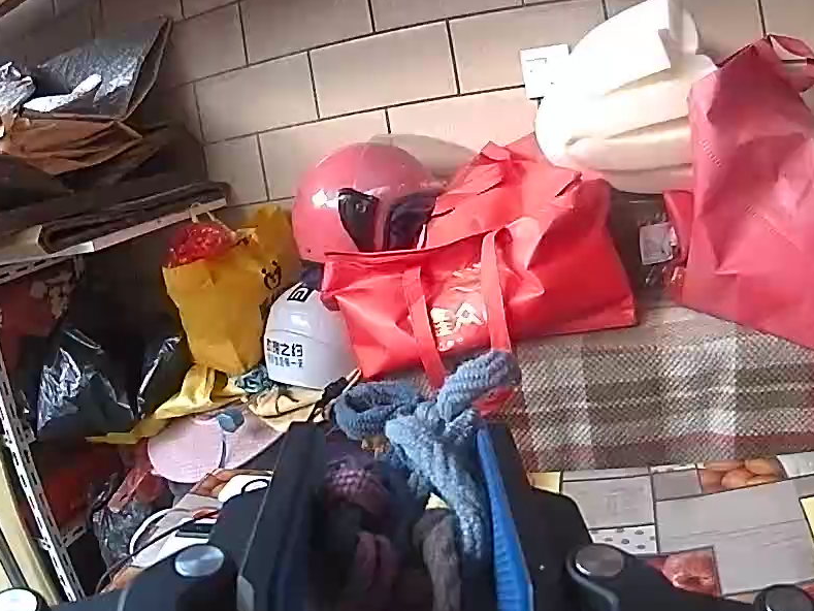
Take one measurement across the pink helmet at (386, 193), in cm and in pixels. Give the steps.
Actual size ~ 23.8 cm
Opposite edges: (292, 212), (438, 184)
Apparent size = sqrt((438 - 292)**2 + (212 - 184)**2) = 149 px
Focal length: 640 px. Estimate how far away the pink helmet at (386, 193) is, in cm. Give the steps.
Depth = focal length * actual size / apparent size = 640 * 23.8 / 149 = 102.2 cm
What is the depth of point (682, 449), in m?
0.75
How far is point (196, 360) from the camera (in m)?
1.10
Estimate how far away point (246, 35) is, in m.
1.18
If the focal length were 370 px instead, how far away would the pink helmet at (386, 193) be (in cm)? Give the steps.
Depth = focal length * actual size / apparent size = 370 * 23.8 / 149 = 59.1 cm
